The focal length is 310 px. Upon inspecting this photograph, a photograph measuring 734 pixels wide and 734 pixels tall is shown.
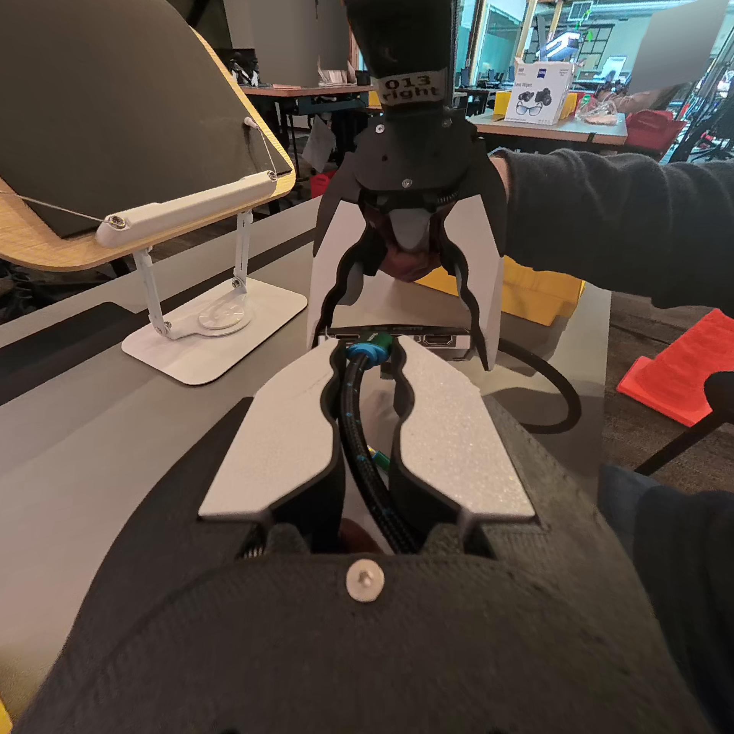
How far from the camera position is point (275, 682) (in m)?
0.040

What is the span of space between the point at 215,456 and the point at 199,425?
29.1 cm

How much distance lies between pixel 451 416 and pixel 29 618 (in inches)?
12.78

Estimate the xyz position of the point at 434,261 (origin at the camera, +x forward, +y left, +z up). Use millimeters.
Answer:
(252, -55, 86)

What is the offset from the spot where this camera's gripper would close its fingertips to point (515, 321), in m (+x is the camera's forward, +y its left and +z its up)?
(0.326, -0.225, 0.059)

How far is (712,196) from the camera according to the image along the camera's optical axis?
0.818 ft

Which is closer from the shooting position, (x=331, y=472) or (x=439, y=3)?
(x=331, y=472)

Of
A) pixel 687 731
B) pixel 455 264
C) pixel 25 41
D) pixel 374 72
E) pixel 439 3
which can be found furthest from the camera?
pixel 25 41

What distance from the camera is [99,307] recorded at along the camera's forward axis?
48.1 cm

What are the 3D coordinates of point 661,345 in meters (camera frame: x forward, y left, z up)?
(1.524, -1.456, 0.105)

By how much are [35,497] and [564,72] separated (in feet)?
7.219

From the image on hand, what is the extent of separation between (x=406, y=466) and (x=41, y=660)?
0.981 ft

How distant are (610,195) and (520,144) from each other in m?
1.648

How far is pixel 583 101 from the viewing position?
5.710 ft

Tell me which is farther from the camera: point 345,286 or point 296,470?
point 345,286

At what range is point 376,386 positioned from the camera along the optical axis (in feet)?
1.214

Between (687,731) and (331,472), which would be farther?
(331,472)

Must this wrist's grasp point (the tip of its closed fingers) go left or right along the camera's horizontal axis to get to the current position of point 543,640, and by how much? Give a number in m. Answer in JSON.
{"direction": "right", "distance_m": 0.024}

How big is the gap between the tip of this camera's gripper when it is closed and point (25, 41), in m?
0.414

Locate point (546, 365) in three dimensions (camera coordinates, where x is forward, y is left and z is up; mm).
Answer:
(365, -213, 2)

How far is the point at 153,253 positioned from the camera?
2.190 metres

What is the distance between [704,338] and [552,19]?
22.510ft

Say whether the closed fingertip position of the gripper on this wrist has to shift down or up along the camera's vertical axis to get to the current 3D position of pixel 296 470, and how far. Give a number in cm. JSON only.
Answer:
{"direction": "down", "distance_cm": 3.4}

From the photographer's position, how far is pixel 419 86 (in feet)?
0.544

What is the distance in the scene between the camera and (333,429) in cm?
8.2

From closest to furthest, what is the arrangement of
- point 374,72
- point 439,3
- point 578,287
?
point 439,3 < point 374,72 < point 578,287

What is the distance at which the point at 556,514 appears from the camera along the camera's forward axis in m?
0.062
